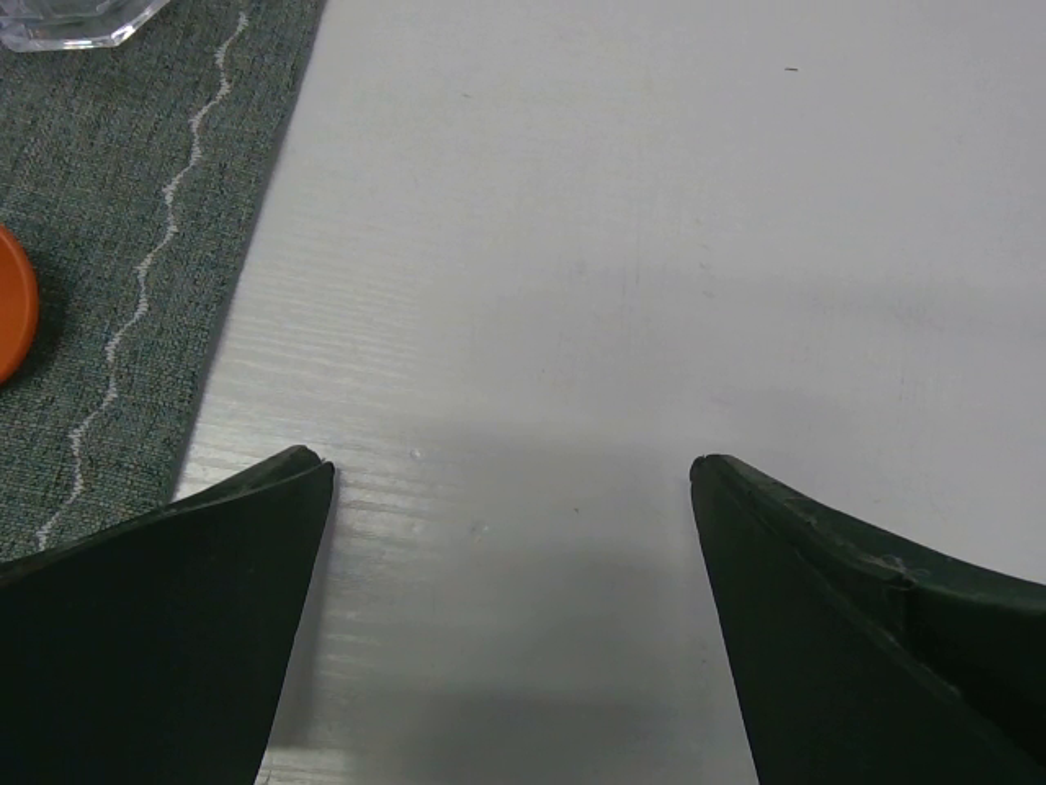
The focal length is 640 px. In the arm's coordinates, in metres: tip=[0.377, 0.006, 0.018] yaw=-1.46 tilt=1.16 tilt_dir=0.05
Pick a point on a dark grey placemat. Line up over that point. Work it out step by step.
Dark grey placemat: pixel (139, 146)
Spot straight below the gripper: (503, 474)
Error right in the image ≈ -0.098 m
Error up in the image ≈ 0.085 m
Image right, in the arm's axes = (cos(yaw), sin(yaw)) = (cos(-1.46), sin(-1.46)) = (0.111, -0.994)
Image up, in the arm's axes = (-sin(yaw), cos(yaw)) = (0.994, 0.111)
Move = error right × image right + error up × image up = -0.098 × (0.111, -0.994) + 0.085 × (0.994, 0.111) = (0.074, 0.107) m
Target = tip + move = (0.377, 0.006) + (0.074, 0.107) = (0.451, 0.113) m
Length of the move = √(0.074² + 0.107²) = 0.130 m
Lined up to begin with (within 0.02 m)? 0.130 ≥ 0.02, so no
